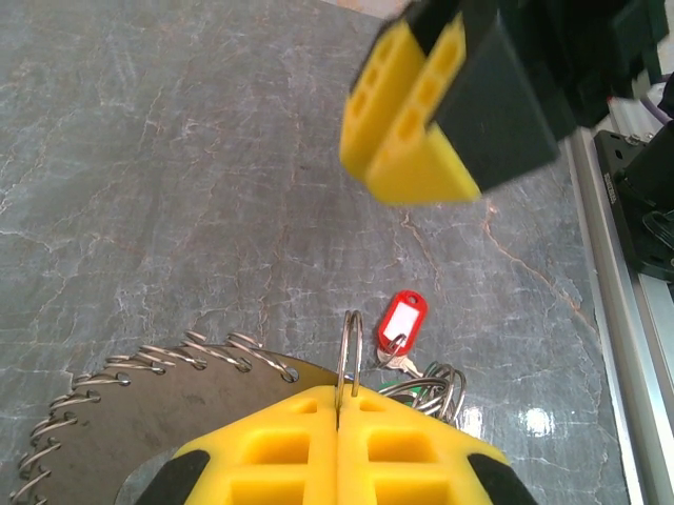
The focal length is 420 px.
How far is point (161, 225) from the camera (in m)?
0.267
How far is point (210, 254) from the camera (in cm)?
26.0
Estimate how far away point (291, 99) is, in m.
0.391
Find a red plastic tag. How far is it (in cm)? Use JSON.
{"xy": [401, 319], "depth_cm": 24.9}
